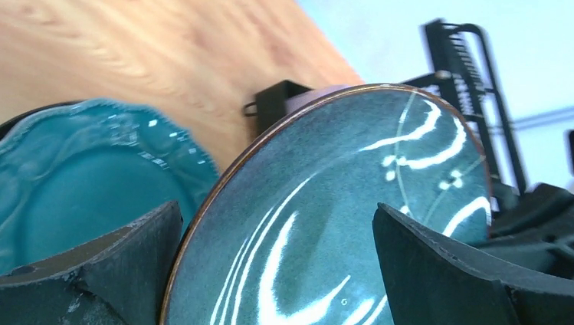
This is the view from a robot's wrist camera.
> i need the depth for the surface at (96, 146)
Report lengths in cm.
25 centimeters from the camera.
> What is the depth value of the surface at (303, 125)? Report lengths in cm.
Roughly 13 centimeters.
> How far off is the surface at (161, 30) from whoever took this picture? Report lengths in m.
Looks like 0.36 meters.
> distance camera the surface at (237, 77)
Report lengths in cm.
That's 45 centimeters.
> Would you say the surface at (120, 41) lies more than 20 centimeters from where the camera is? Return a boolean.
true
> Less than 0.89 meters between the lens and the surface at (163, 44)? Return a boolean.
true
